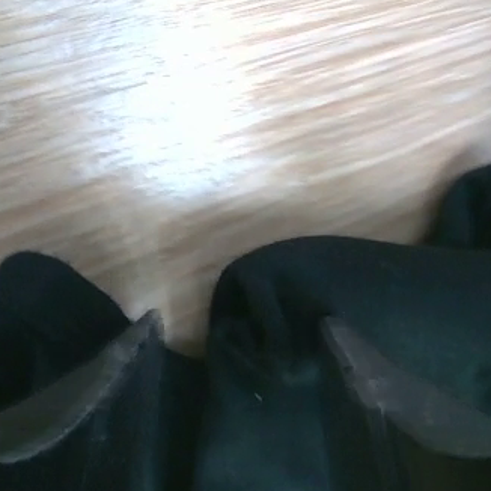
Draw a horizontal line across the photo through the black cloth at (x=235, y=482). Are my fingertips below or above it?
above

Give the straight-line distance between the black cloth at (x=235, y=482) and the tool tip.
around 1.9 inches

